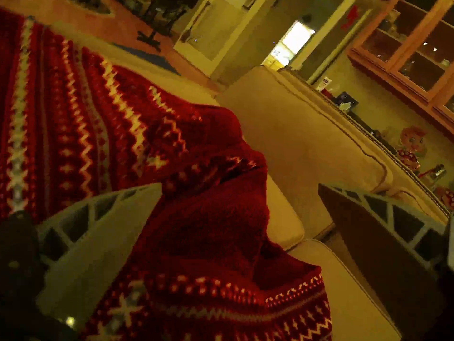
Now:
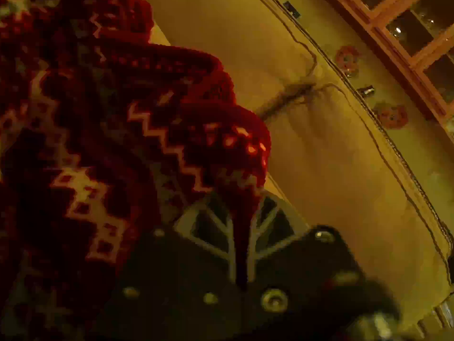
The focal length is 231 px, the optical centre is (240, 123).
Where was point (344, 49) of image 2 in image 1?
[408, 131]
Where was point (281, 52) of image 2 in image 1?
[354, 166]
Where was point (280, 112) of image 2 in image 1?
hidden
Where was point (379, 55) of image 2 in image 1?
[443, 132]
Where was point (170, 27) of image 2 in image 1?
[261, 150]
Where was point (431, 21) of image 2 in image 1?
out of view
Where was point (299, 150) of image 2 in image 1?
hidden
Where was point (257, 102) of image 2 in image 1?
hidden
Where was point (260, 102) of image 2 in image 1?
hidden
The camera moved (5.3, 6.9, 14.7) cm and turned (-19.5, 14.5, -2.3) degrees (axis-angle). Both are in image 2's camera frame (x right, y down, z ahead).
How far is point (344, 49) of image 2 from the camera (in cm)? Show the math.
Same point in image 1: (408, 131)
Lens distortion: too large to triangulate
Depth ≈ 193.5 cm
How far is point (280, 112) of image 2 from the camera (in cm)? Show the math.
Same point in image 1: hidden, so can't triangulate
Depth ≈ 54.7 cm
